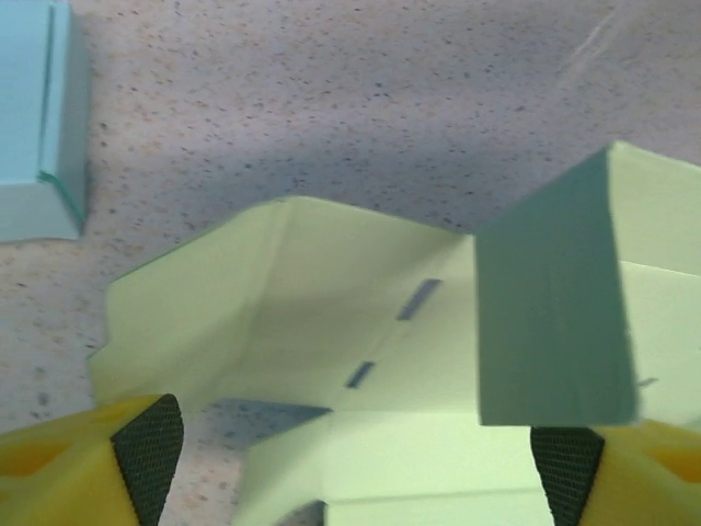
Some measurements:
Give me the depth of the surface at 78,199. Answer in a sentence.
The photo places the surface at 78,199 at a depth of 197 millimetres.
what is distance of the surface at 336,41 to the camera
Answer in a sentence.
The surface at 336,41 has a depth from the camera of 292 millimetres.
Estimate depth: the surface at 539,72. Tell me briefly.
The surface at 539,72 is at a depth of 331 millimetres.
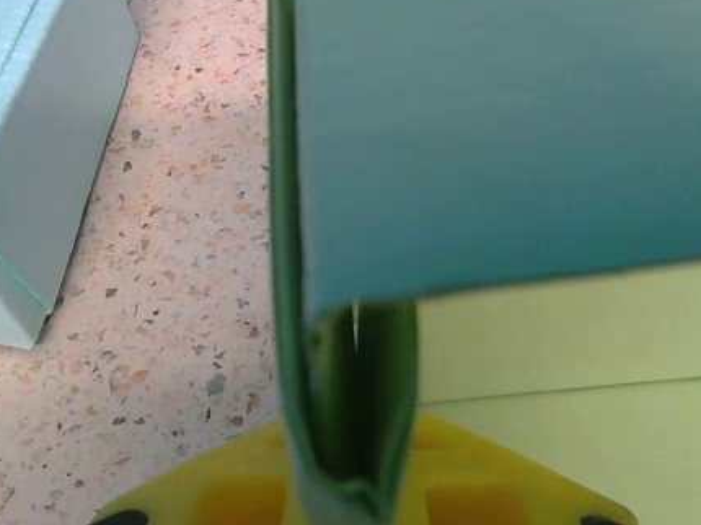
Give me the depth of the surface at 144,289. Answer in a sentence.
The photo places the surface at 144,289 at a depth of 159 millimetres.
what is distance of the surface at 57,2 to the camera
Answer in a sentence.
The surface at 57,2 has a depth from the camera of 155 millimetres.
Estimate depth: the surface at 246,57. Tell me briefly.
The surface at 246,57 is at a depth of 196 millimetres.
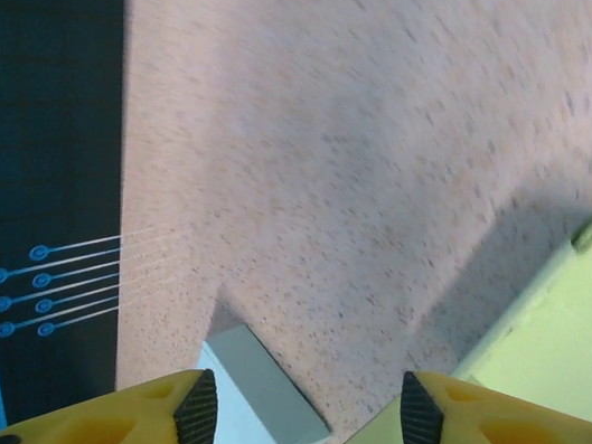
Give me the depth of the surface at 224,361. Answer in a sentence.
The photo places the surface at 224,361 at a depth of 315 millimetres.
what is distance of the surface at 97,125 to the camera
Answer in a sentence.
The surface at 97,125 has a depth from the camera of 424 millimetres.
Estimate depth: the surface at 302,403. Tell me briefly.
The surface at 302,403 is at a depth of 311 millimetres.
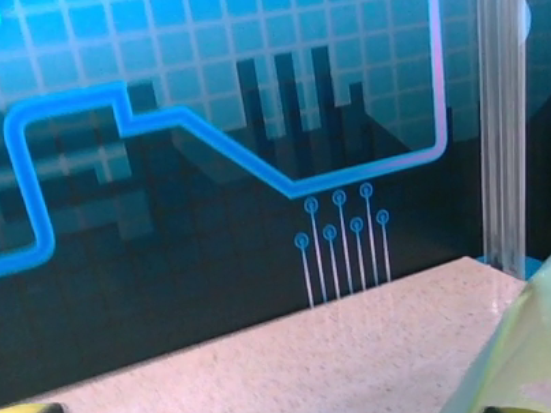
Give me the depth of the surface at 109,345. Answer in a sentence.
The photo places the surface at 109,345 at a depth of 557 millimetres.
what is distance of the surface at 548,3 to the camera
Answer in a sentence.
The surface at 548,3 has a depth from the camera of 590 millimetres.
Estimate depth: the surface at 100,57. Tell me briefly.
The surface at 100,57 is at a depth of 506 millimetres.
